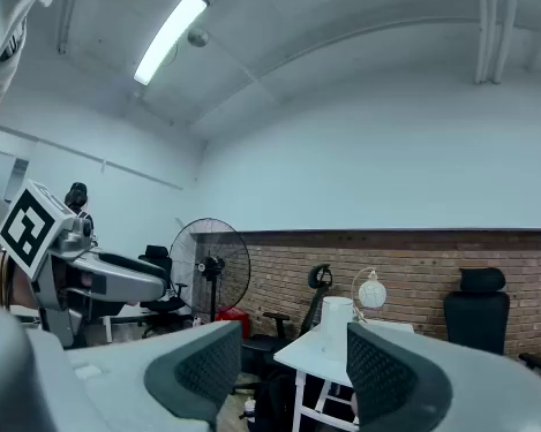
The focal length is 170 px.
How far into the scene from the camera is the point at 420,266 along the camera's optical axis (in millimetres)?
910

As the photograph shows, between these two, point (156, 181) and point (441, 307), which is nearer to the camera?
point (441, 307)

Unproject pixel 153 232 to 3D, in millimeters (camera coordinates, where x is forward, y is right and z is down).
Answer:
(2371, -1708, 195)

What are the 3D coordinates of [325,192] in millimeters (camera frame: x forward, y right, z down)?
(1389, 449, -197)

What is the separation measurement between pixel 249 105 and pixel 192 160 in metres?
1.342

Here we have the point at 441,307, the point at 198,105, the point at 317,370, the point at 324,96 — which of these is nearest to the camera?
the point at 317,370

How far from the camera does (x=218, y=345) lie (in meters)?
0.071

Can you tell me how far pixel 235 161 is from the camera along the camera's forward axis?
7.575 feet

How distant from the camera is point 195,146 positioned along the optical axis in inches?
115.07

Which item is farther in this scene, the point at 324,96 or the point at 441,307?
the point at 324,96

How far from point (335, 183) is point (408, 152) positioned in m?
0.624

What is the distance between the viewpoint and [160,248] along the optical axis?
2299 mm

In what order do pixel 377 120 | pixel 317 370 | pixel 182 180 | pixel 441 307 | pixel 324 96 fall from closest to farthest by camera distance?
pixel 317 370 < pixel 441 307 < pixel 377 120 < pixel 324 96 < pixel 182 180

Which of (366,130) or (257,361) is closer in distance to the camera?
(257,361)

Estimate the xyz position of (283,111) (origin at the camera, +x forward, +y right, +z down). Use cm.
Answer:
(199.7, 12.4, -127.6)

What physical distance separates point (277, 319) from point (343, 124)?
185.4 cm

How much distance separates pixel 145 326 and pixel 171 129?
2.913 m

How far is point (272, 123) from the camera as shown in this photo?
2.051 m

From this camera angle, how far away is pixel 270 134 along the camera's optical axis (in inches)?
79.39

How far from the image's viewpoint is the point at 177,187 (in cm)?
267.5

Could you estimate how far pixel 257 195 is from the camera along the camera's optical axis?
1.882 metres

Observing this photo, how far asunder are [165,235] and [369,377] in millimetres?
2950

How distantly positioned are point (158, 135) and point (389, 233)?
127.75 inches
